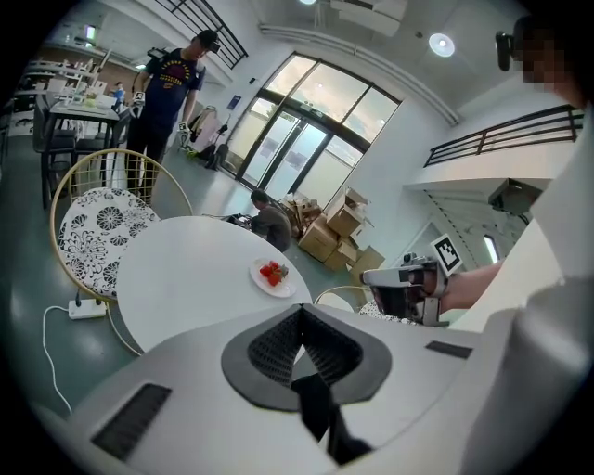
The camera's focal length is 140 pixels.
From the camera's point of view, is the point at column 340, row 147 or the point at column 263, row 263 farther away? point at column 340, row 147
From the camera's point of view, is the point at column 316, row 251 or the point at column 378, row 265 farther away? point at column 378, row 265
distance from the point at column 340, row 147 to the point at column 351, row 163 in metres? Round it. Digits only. 0.5
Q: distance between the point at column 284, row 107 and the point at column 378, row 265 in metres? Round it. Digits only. 4.9
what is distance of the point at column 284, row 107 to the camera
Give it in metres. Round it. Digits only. 3.0
